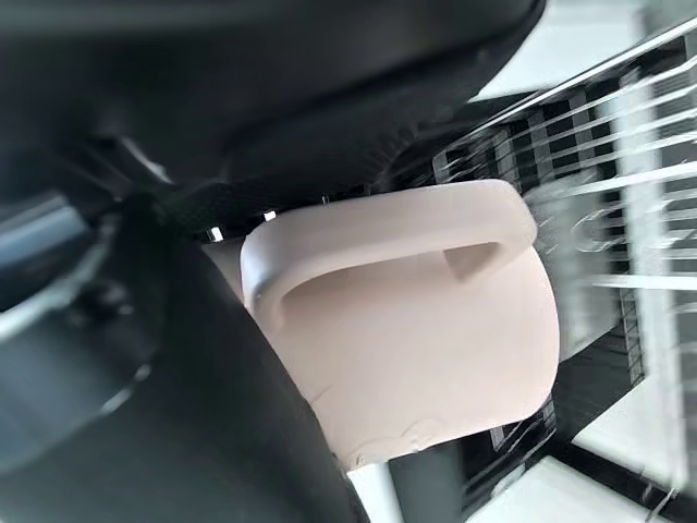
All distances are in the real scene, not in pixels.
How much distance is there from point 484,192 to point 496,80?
398mm

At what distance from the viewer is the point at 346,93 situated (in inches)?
2.17

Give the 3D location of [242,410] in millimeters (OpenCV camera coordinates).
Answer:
(-20, 26, 60)

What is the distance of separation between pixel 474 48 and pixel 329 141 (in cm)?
2.9

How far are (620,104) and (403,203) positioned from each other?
19.79 inches

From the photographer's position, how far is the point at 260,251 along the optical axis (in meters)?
0.068

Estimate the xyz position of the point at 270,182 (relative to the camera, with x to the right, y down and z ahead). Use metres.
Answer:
(-0.016, -0.019, 0.068)

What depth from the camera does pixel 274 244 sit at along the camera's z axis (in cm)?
6.8

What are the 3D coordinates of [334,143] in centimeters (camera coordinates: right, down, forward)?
(-0.3, -2.5, 6.4)

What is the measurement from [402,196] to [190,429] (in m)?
0.059

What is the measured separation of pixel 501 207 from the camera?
0.072 meters

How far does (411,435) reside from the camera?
0.102 meters

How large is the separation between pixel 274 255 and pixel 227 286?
0.46 inches

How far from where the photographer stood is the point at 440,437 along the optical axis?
0.105 m

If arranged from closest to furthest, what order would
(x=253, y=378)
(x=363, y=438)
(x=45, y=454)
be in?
1. (x=45, y=454)
2. (x=253, y=378)
3. (x=363, y=438)

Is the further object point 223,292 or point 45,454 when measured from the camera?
point 223,292

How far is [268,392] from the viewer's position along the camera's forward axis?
6.7 cm

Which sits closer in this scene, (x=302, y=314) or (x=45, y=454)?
(x=45, y=454)

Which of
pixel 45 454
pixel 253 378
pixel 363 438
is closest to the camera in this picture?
pixel 45 454

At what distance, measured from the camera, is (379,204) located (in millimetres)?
69

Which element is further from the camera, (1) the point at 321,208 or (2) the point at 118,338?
(1) the point at 321,208

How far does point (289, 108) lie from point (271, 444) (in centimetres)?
6.2

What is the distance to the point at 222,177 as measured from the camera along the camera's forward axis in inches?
2.33
